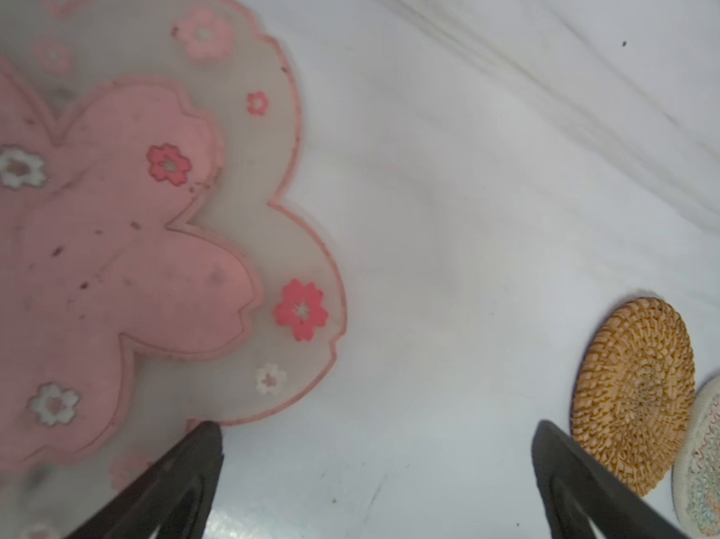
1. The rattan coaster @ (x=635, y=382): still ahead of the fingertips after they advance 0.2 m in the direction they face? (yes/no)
No.
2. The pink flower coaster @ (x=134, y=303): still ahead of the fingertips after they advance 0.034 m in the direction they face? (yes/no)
No.
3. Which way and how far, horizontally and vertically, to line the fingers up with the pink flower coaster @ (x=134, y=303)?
0.068 m to the left and 0.036 m up.
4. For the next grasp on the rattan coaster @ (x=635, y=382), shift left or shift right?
Right.
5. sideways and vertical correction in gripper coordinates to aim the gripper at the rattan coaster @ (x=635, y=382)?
0.146 m to the right and 0.052 m down.
